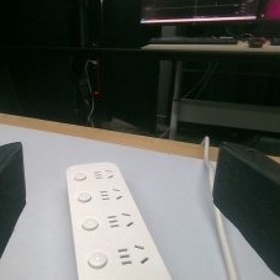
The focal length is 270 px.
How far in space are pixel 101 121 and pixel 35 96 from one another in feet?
2.625

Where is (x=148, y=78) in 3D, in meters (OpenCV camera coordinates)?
(0.058, -0.476, 2.115)

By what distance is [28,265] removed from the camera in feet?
0.761

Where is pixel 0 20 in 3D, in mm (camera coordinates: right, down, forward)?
(-787, -685, 1407)

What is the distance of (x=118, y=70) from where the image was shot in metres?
2.209

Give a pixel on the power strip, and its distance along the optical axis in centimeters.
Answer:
(110, 228), 24.5 centimeters

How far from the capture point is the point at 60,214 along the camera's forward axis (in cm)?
30.2

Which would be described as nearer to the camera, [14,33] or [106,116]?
[14,33]

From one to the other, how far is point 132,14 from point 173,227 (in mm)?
2015

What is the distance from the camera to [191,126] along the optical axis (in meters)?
2.071

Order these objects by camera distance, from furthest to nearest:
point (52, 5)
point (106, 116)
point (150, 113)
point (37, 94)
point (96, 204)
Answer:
point (106, 116) > point (150, 113) > point (37, 94) > point (52, 5) > point (96, 204)

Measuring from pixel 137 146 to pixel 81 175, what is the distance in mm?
202

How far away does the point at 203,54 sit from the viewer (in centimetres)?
114.2

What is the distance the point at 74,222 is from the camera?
24.9 cm

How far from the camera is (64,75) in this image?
1.705 meters

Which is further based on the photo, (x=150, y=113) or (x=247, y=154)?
(x=150, y=113)

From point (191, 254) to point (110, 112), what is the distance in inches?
85.40

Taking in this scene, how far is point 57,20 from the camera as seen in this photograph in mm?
1557
